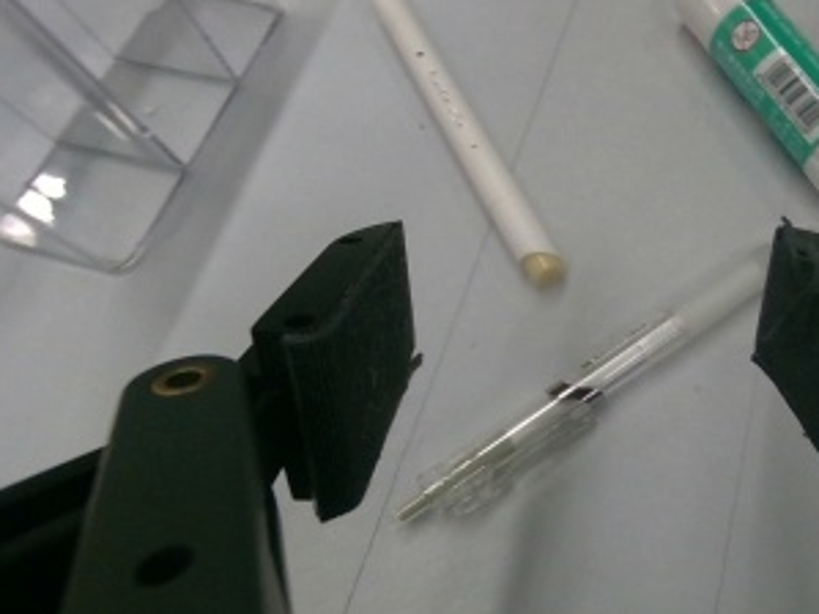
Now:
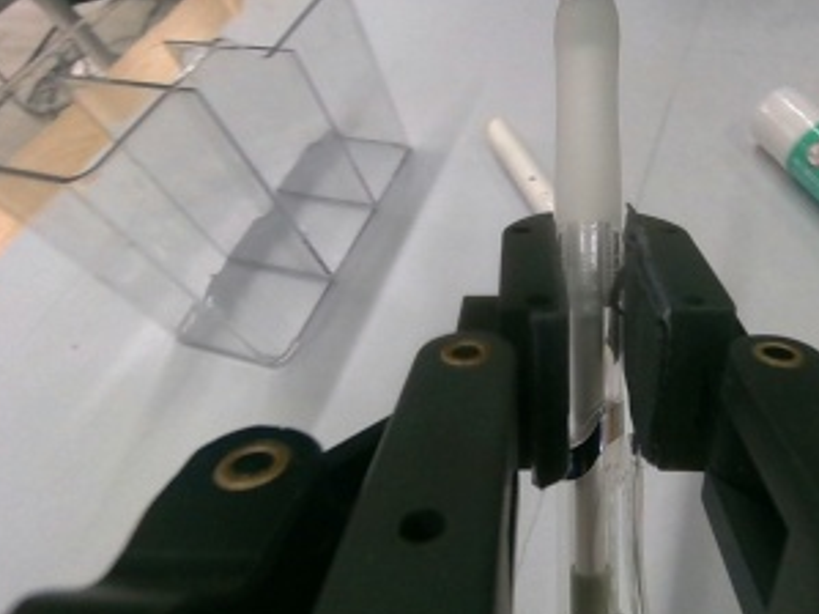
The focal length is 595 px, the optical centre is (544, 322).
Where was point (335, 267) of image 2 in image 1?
[189, 155]
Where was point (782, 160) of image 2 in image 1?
[705, 42]
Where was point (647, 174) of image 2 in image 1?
[557, 53]
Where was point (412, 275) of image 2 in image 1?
[281, 167]
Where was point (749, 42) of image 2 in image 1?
out of view
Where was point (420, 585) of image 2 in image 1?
on the gripper
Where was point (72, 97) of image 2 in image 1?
out of view
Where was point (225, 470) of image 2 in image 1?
on the gripper
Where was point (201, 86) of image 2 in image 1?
out of view
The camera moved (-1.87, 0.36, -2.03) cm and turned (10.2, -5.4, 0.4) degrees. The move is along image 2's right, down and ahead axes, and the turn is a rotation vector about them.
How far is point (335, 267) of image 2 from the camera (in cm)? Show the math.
In image 1: (189, 155)
Lens distortion: small
With the camera's turn undone = (189, 155) rotated by (-10.2, 5.4, -0.4) degrees = (270, 272)
Disparity in x = 270 - 335 = -65 px
Pixels from centre = 270 - 544 = -274 px
Depth = (focal length * move right - pixels from centre * move ahead) / disparity = (595 * (-1.87) - (-274) * (-2.03)) / (-65) = (-1112.65 - 556.22) / (-65) = -1668.87 / (-65) = 25.7 cm
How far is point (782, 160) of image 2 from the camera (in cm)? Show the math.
In image 1: (705, 42)
Lens distortion: small
With the camera's turn undone = (705, 42) rotated by (-10.2, 5.4, -0.4) degrees = (753, 155)
Disparity in x = 753 - 782 = -29 px
Pixels from centre = 753 - 544 = 209 px
Depth = (focal length * move right - pixels from centre * move ahead) / disparity = (595 * (-1.87) - 209 * (-2.03)) / (-29) = (-1112.65 - (-424.27)) / (-29) = -688.38 / (-29) = 23.7 cm
